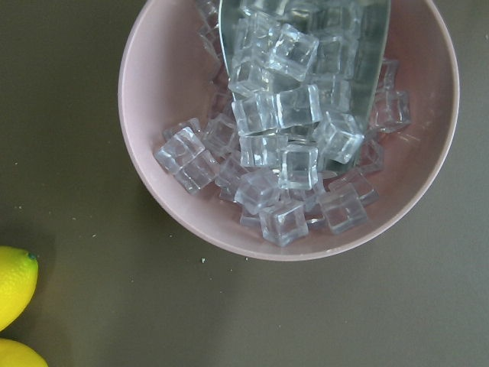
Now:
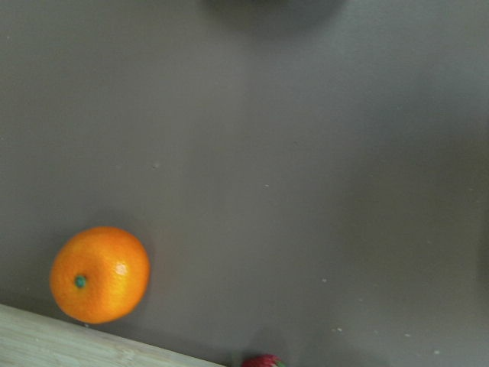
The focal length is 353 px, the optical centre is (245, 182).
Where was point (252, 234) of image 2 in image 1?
out of view
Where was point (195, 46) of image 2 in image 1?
out of view
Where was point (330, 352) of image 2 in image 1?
out of view
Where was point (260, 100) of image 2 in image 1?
out of view
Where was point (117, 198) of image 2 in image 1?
out of view
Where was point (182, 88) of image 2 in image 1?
out of view
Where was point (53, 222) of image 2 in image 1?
out of view
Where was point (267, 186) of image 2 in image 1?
out of view
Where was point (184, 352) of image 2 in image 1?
out of view
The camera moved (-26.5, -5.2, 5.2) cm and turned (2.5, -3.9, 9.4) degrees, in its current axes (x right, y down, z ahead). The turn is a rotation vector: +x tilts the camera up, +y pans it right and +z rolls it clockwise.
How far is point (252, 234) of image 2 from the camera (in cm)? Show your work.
Match in image 1: out of view, so can't triangulate
Estimated depth ≈ 29.3 cm
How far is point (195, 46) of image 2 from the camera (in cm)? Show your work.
Match in image 1: out of view, so can't triangulate
Estimated depth ≈ 31.0 cm
